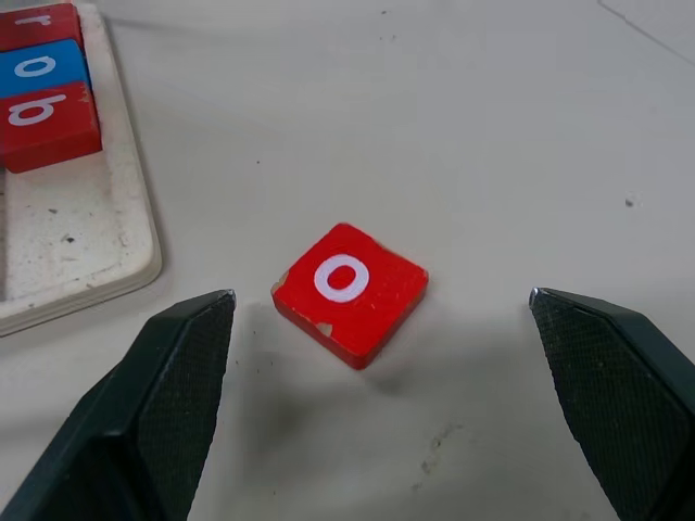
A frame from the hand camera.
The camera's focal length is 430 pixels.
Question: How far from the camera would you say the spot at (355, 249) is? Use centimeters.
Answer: 11.7 cm.

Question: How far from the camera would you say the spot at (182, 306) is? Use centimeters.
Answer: 8.3 cm.

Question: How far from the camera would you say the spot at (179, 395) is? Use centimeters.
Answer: 6.8 cm.

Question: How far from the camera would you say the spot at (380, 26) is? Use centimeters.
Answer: 20.3 cm.

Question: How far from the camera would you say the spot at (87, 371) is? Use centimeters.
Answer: 10.5 cm.

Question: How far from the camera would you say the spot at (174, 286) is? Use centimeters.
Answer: 12.0 cm.

